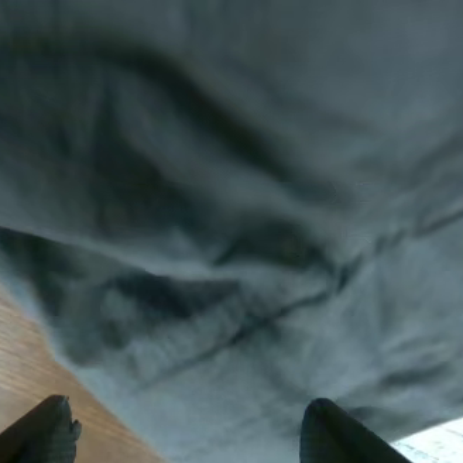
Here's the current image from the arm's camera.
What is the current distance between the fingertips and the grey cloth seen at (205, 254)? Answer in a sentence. Measured at the fingertips, my distance to the grey cloth seen at (205, 254) is 3.9cm.
